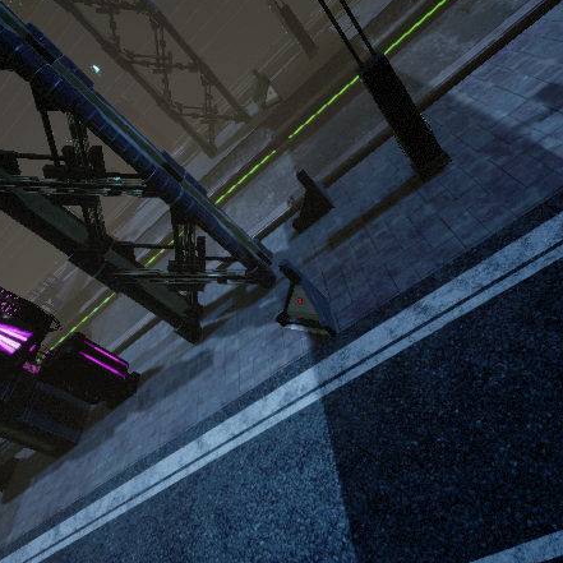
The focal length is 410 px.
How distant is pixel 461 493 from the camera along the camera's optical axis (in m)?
4.48

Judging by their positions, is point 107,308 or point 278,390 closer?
point 278,390

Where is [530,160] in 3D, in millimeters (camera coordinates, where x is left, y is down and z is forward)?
(-4117, -1991, 6885)

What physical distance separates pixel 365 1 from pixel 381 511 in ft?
73.4

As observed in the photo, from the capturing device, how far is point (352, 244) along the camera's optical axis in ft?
28.7

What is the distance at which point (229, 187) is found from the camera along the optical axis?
19.5m

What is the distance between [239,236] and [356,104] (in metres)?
9.43

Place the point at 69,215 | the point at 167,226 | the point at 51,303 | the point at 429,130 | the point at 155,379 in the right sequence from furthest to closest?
the point at 51,303
the point at 167,226
the point at 155,379
the point at 69,215
the point at 429,130

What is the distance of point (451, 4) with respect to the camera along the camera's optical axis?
15914mm

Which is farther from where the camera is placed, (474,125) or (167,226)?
(167,226)

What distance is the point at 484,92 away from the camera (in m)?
8.96

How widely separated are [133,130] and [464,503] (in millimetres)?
8369

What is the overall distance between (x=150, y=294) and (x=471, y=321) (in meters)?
7.28

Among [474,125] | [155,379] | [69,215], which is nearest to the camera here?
[474,125]

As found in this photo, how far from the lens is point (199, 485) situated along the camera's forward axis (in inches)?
288

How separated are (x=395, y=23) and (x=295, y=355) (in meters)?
15.1

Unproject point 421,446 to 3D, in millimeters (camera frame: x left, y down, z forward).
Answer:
(-1779, 2094, 5103)

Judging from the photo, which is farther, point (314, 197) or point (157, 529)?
point (314, 197)

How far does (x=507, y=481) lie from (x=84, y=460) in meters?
10.6

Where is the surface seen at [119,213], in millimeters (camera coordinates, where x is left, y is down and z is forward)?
(12430, -5126, 31471)

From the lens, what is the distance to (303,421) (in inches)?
261

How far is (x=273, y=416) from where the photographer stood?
715cm

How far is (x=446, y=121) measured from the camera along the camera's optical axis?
30.3 feet
